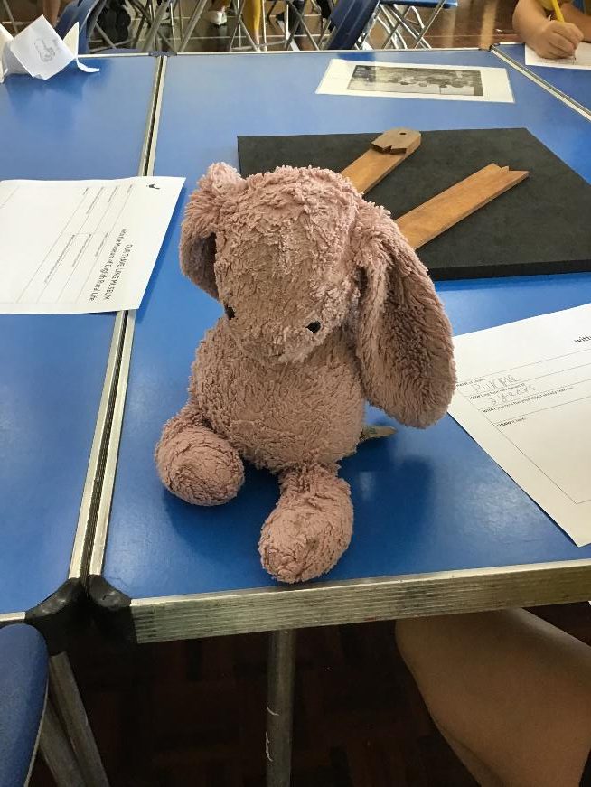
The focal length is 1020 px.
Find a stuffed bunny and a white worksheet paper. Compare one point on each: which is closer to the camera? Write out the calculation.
Stuffed bunny: at (301, 351), depth ≈ 63.6 cm
White worksheet paper: at (416, 81), depth ≈ 152.8 cm
Comparison: 63.6 < 152.8
Answer: stuffed bunny
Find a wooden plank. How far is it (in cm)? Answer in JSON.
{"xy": [456, 203], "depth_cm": 102.5}
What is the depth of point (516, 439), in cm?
75.7
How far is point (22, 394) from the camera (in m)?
0.798
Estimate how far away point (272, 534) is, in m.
0.641
